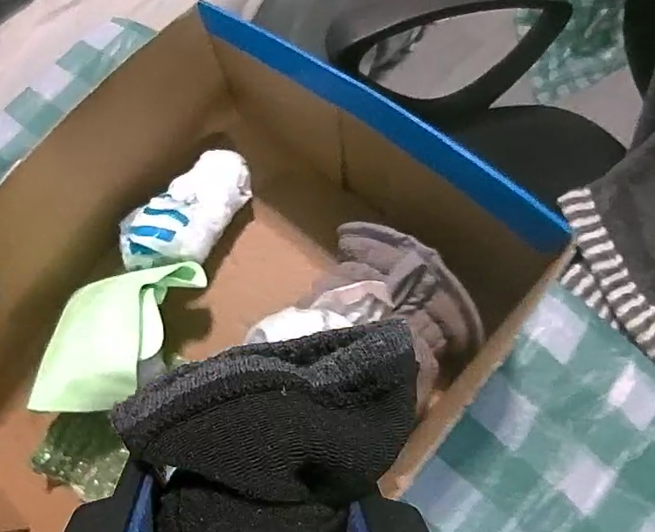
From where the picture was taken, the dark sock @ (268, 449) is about 91 millimetres away.
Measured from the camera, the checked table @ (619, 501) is 266 millimetres away.
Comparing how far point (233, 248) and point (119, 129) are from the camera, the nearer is point (119, 129).
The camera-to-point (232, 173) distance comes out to 314 millimetres.
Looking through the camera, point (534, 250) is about 230 millimetres away.
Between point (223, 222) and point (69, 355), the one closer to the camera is point (69, 355).
